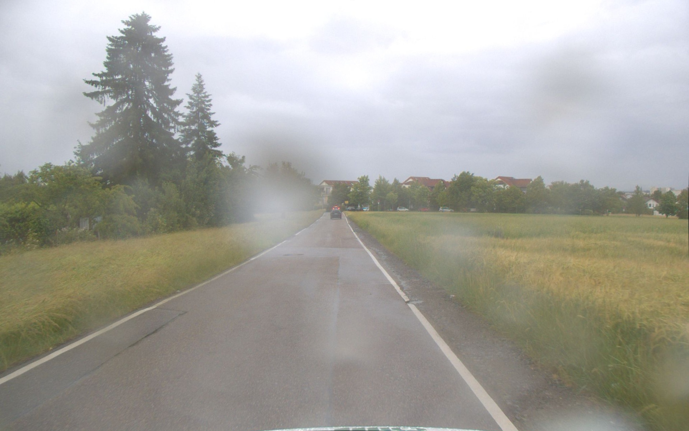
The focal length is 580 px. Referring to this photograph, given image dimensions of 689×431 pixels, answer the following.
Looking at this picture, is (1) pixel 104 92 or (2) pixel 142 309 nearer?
(2) pixel 142 309

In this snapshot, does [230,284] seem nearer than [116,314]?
No

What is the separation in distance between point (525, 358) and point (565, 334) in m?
0.71

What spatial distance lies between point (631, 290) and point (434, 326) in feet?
8.14

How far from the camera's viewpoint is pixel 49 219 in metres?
35.8

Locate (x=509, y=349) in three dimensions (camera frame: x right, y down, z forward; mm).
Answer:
(1797, 1478, 6534)

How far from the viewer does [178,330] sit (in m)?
7.77

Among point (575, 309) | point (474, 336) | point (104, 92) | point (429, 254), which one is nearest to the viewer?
point (575, 309)

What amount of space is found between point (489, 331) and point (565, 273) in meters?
2.07

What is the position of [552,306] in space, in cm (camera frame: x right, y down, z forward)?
(224, 100, 640)

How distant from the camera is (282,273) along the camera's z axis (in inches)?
602

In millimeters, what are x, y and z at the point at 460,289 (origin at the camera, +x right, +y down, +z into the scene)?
(1915, 1282, 10040)

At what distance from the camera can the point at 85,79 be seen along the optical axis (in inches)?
2032

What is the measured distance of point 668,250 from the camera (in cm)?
1542

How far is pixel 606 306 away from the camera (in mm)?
5984

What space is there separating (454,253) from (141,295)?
6305 millimetres

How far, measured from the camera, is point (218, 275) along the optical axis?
1512 cm

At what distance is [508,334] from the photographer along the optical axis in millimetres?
7232

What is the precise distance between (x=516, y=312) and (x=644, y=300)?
1.67 metres

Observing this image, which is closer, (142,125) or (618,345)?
(618,345)

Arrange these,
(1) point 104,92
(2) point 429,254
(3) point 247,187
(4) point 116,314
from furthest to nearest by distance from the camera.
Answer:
(3) point 247,187 > (1) point 104,92 > (2) point 429,254 > (4) point 116,314

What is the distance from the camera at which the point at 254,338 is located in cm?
708

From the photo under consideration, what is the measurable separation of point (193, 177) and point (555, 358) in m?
46.8
